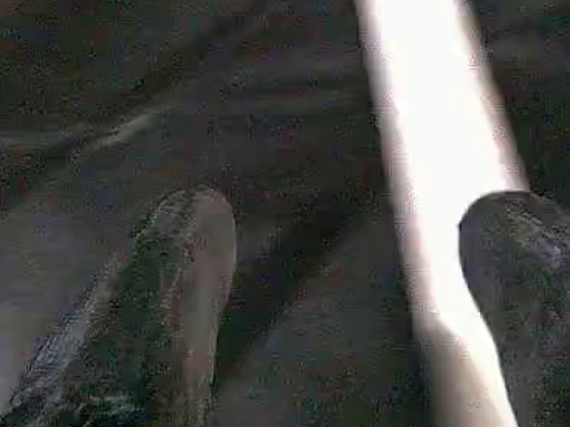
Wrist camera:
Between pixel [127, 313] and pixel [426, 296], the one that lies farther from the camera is pixel [426, 296].
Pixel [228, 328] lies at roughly 18.4 centimeters from the camera.
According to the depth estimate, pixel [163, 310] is 7.5 centimeters from the camera.
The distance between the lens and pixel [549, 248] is 8.4 centimeters.
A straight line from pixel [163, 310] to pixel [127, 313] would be 0.4 centimeters long.
